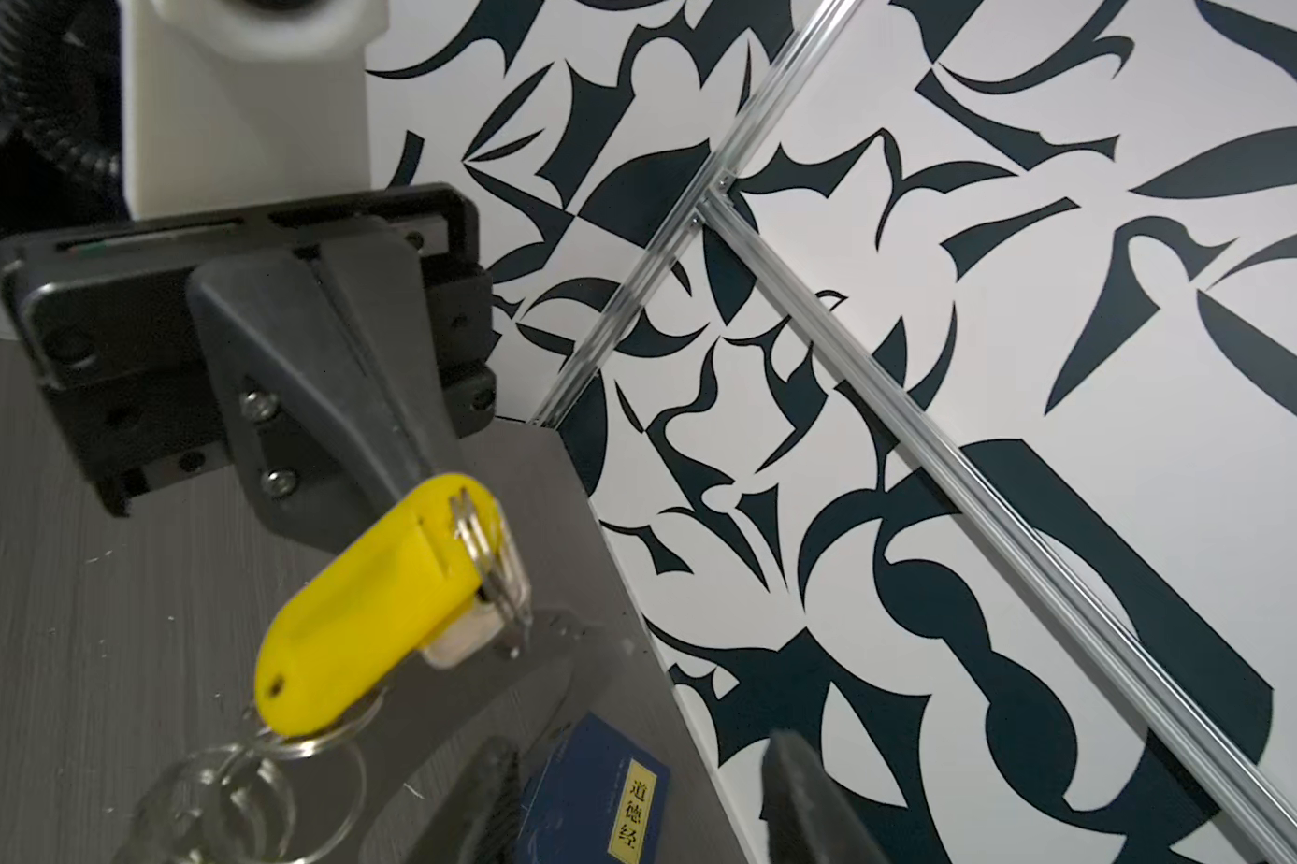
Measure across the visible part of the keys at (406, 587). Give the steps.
True size ≈ 5.3 cm
Edge pixels: (255, 673), (508, 530)
Size in pixels = √((508 − 255)² + (673 − 530)²) = 291 px
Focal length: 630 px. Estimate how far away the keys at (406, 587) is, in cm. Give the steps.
Distance = focal length × true size / size in pixels = 630 × 5.3 / 291 = 11.5 cm
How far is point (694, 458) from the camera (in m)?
0.832
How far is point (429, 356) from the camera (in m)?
0.135
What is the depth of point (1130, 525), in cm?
50.6
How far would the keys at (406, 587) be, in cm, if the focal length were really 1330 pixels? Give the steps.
Distance = focal length × true size / size in pixels = 1330 × 5.3 / 291 = 24.2 cm
